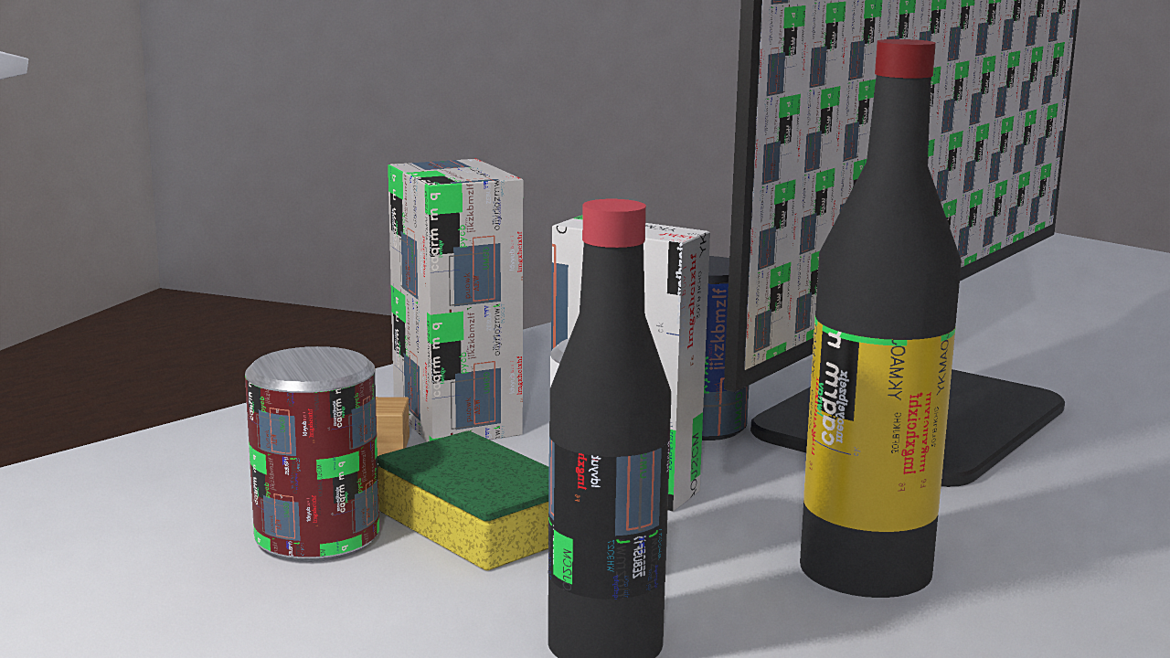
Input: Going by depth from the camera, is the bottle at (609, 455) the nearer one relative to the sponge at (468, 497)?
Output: Yes
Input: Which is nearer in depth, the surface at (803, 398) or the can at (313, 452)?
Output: can at (313, 452)
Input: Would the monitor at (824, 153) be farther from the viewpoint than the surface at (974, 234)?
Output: No
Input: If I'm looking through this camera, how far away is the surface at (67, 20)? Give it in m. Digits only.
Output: 3.953
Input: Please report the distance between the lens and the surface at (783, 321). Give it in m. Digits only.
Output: 0.869
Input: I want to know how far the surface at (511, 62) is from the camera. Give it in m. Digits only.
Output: 3.885
